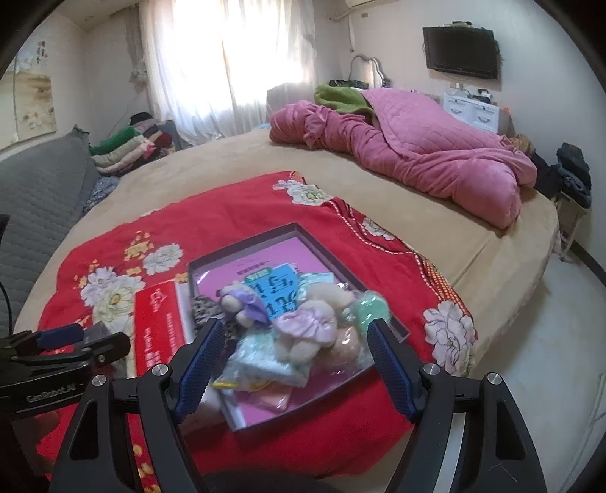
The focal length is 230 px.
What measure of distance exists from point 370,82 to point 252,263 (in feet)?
11.862

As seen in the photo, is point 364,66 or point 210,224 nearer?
point 210,224

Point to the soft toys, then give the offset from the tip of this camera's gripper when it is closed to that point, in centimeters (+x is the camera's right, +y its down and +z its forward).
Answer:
[303, 322], offset (0.4, 2.3, 8.6)

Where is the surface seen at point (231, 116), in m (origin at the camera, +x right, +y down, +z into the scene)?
(-0.777, -1.676, 2.294)

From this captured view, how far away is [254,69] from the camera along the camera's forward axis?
206.8 cm

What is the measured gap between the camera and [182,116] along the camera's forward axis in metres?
2.044

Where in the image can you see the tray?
(395, 328)

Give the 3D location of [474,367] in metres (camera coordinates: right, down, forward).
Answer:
(0.306, 0.186, 0.288)

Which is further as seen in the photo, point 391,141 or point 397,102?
point 397,102

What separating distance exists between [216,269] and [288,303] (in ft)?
0.513

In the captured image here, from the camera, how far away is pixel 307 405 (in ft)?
0.695

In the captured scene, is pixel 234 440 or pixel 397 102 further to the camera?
pixel 397 102

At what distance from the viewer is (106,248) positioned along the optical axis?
1.702ft

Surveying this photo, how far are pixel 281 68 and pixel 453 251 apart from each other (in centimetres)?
301.2

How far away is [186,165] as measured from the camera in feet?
3.637

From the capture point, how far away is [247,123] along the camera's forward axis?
8.028 feet

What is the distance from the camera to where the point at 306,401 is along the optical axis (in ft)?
0.737

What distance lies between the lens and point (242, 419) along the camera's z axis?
212 mm

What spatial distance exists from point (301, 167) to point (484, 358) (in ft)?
2.609
